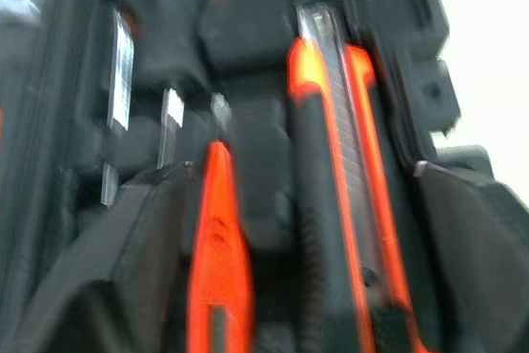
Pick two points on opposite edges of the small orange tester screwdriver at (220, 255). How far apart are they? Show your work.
Actual size ≈ 1.6 cm
Endpoints: (193, 255), (248, 255)
Apparent size = 248 − 193 = 55 px
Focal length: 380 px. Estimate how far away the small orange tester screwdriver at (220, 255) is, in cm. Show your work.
Distance from the camera = focal length × actual size ÷ apparent size = 380 × 1.6 ÷ 55 = 11.1 cm
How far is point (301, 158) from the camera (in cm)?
11.4
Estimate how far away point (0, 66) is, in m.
0.161
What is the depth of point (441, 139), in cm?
11.1
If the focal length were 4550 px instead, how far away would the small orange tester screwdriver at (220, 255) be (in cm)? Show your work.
Distance from the camera = focal length × actual size ÷ apparent size = 4550 × 1.6 ÷ 55 = 132.4 cm
